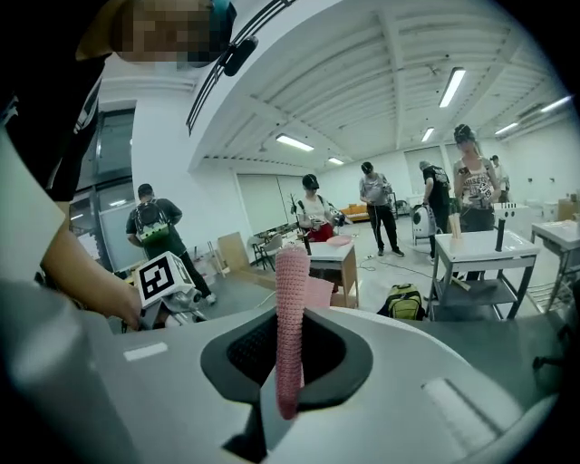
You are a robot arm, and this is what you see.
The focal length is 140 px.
point (219, 253) ↔ the cloth at pixel (292, 272) distance: 3.34 meters
closest to lens, point (255, 243) or the cloth at pixel (292, 272): the cloth at pixel (292, 272)
distance point (242, 306) to point (183, 144): 3.61 meters
farther one between point (180, 298) and point (210, 244): point (210, 244)
point (262, 281) observed depth: 2.22 meters
point (219, 253) distance from viewpoint: 2.98 meters
